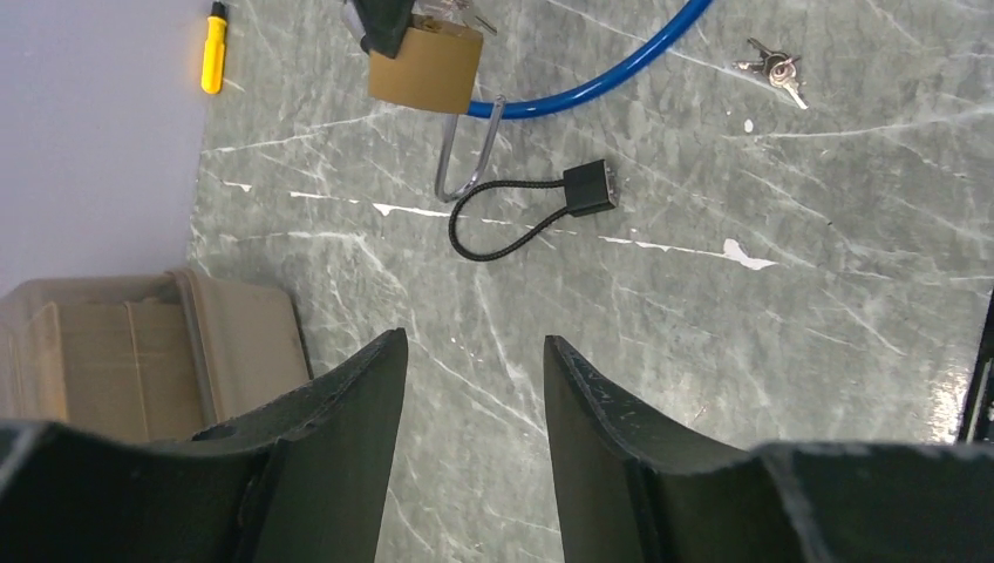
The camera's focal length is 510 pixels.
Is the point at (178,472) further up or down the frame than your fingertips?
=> Down.
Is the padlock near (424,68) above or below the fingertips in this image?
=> Above.
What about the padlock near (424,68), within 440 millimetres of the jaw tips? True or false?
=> True.
